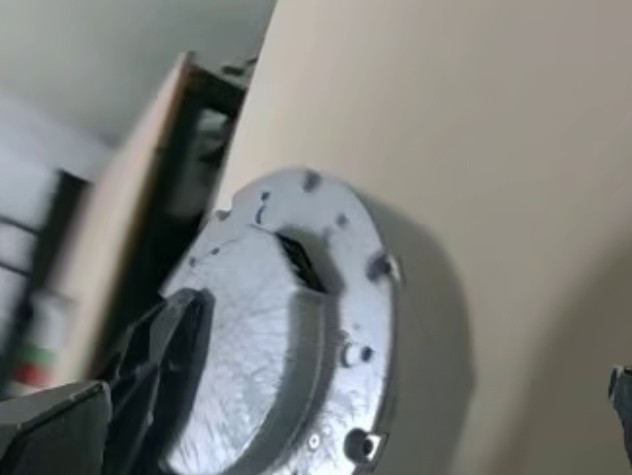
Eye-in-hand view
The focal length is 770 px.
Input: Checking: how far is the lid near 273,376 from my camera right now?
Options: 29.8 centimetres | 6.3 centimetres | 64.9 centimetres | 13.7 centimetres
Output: 13.7 centimetres
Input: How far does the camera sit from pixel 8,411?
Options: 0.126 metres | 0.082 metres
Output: 0.082 metres
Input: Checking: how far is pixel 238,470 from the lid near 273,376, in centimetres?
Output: 2.1 centimetres
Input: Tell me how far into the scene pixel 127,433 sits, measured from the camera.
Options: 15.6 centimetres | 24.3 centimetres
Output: 15.6 centimetres
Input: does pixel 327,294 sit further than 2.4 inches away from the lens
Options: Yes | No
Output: Yes
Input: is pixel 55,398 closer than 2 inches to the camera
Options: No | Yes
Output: No
